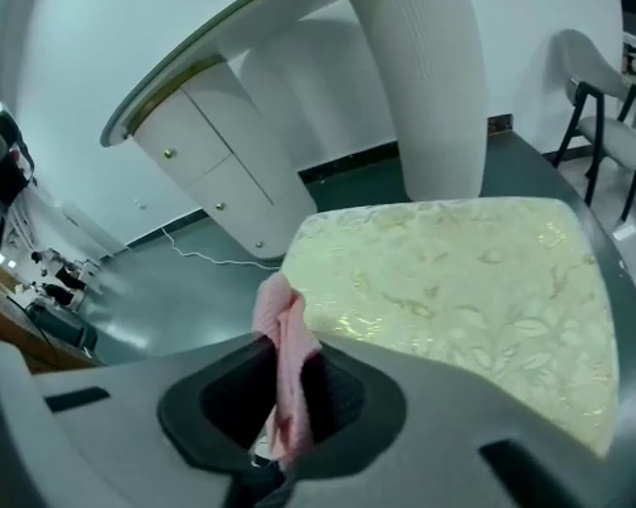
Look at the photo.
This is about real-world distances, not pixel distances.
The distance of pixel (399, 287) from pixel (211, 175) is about 556 millimetres.
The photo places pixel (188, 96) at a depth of 333 millimetres.
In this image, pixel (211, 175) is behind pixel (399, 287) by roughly 319 millimetres.
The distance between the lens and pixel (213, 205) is 570 millimetres.
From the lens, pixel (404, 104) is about 427 millimetres away.
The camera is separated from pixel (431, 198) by 633 millimetres.
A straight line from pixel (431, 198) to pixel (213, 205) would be 733 millimetres long.
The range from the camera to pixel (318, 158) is 1001 millimetres.
